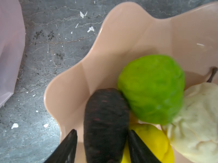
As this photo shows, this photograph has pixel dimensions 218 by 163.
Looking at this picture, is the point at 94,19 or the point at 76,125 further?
the point at 94,19

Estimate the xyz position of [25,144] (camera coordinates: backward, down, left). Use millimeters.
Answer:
(-151, 105, 147)

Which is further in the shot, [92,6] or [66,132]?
[92,6]

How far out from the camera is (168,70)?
0.317 ft

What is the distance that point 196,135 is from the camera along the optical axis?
0.338ft

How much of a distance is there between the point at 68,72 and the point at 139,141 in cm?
8.5

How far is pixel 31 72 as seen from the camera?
141 millimetres

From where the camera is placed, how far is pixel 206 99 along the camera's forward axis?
0.111m

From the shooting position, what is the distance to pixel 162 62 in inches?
3.90

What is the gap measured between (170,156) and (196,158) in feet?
0.083

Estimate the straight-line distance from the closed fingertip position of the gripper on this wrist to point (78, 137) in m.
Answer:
0.045

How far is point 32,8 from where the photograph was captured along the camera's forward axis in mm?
133

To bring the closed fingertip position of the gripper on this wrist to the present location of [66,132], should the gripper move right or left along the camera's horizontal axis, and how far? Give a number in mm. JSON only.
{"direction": "left", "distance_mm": 44}

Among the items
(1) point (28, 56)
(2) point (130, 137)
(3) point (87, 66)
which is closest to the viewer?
(2) point (130, 137)

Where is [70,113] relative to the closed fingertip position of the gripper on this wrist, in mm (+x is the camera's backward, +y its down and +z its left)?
(-12, -14, 39)

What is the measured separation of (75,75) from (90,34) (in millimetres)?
80

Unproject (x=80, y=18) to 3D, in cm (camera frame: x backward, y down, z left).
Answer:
(-14.1, -9.3, 4.6)

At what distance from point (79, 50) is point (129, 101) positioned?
106 millimetres

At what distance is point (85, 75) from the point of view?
0.350 ft

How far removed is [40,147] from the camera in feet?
0.505

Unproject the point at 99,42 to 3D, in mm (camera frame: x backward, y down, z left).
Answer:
(-93, -38, 11)

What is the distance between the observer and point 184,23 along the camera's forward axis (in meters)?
0.104

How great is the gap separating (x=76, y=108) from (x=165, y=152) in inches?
4.30

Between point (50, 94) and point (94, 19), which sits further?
point (94, 19)

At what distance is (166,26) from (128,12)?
51 millimetres

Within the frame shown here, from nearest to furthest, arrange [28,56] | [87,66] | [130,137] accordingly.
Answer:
[130,137]
[87,66]
[28,56]

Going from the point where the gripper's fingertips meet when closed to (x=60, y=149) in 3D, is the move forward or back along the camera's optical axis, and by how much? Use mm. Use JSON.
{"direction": "back", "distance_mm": 30}
